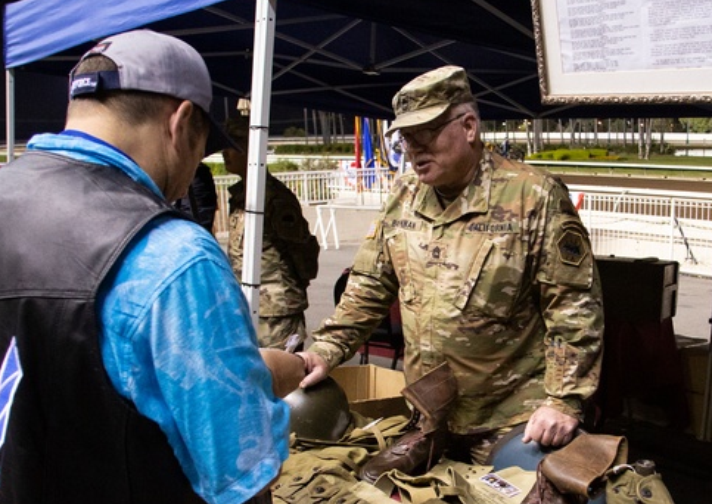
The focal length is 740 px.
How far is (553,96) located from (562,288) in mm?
779

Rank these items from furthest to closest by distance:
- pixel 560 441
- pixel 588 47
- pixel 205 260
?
1. pixel 560 441
2. pixel 588 47
3. pixel 205 260

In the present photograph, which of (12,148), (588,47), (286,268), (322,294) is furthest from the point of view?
(322,294)

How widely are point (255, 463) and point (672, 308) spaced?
380cm

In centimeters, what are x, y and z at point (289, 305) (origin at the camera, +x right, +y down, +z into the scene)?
(-40, 36, 492)

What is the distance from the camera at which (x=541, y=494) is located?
77.9 inches

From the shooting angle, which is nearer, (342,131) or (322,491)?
(322,491)

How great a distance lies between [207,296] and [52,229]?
0.87ft

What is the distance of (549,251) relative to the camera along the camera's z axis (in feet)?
8.31

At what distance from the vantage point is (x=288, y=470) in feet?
8.64

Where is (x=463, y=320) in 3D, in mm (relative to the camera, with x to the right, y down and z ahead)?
(396, 252, 2653)

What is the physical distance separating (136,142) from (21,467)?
61cm

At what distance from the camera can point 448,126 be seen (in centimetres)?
256

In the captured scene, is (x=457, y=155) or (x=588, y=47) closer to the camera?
(x=588, y=47)

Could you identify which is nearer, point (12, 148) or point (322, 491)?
point (322, 491)

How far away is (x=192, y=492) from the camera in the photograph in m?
1.38

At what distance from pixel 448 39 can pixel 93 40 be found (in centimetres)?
205

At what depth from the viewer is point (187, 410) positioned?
1275 mm

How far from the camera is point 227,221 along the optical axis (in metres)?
5.62

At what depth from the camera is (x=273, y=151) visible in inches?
1881

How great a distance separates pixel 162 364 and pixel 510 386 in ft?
5.56

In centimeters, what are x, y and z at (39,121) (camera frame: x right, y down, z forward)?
(-2308, -947, 6188)

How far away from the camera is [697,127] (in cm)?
4484
